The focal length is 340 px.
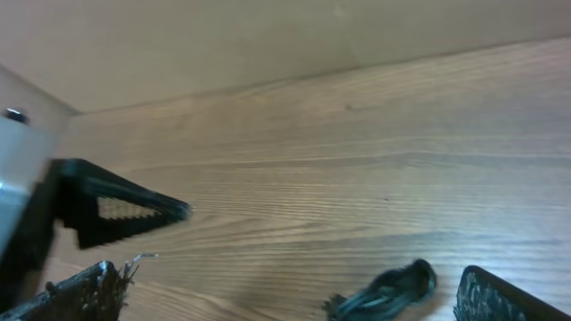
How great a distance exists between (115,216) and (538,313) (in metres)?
0.231

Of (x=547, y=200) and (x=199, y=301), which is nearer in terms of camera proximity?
(x=547, y=200)

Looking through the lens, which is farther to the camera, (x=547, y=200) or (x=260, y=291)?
(x=260, y=291)

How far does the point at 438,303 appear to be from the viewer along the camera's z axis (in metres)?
0.350

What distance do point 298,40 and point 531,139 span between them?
1.104ft

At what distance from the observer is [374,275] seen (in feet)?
1.293

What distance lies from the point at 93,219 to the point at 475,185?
0.377m

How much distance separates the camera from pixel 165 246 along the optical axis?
579 millimetres

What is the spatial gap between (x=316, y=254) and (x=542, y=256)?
0.243 m

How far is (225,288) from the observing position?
48.6cm

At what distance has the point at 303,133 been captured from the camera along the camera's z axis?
53.7cm

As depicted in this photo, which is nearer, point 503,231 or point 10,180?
point 10,180

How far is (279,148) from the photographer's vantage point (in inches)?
21.57

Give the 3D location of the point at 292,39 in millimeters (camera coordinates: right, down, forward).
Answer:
(11, -186, 517)

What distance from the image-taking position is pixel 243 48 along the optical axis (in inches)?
22.11

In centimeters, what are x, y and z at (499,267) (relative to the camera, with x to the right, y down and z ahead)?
(21.8, 10.8, 33.7)

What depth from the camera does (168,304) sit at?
1.714 feet

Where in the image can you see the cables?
(387, 289)
